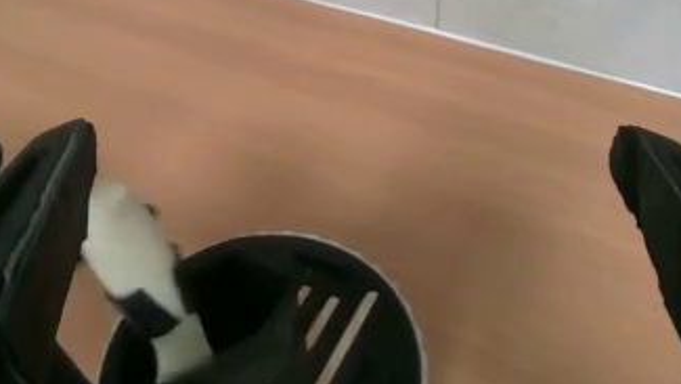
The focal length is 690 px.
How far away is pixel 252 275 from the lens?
0.35 meters

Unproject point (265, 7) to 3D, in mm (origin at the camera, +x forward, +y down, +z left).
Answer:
(851, -232, 95)

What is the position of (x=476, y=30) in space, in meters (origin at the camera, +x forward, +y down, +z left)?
(0.760, -0.179, -0.150)

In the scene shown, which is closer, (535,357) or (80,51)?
(535,357)

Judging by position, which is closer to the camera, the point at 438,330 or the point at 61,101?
the point at 438,330

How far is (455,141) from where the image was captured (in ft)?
2.28

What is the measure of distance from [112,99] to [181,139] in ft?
0.39

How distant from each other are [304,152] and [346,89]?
0.10 metres

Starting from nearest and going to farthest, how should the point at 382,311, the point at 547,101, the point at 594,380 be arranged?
1. the point at 382,311
2. the point at 594,380
3. the point at 547,101

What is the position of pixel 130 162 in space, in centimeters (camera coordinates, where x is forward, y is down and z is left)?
(70.9, -3.1, 21.9)

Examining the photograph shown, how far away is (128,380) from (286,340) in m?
0.07

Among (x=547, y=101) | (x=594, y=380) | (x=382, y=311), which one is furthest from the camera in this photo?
(x=547, y=101)

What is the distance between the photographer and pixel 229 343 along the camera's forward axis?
35.0 centimetres

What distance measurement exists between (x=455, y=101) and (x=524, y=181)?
0.410ft

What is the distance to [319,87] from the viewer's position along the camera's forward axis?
76.4 cm

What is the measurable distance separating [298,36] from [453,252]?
35.3 cm

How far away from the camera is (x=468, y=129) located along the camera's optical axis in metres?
0.70

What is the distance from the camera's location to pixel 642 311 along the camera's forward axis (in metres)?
0.56

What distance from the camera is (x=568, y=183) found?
644mm

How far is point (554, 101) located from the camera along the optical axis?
0.71m

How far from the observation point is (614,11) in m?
0.66

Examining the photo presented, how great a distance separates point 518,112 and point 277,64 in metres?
0.28
